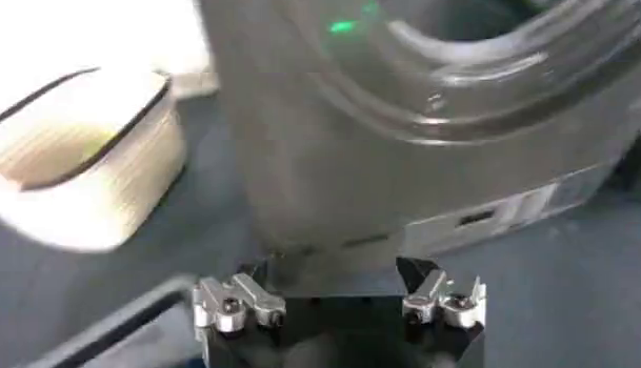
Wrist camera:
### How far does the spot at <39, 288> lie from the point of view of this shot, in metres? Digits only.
0.678

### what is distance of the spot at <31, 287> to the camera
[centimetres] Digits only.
68.2

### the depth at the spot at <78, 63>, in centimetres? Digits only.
98.7

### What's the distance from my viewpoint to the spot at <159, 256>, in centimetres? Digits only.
71.2

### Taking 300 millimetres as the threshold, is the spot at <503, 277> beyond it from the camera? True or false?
True

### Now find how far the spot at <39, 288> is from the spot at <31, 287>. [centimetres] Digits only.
2.0

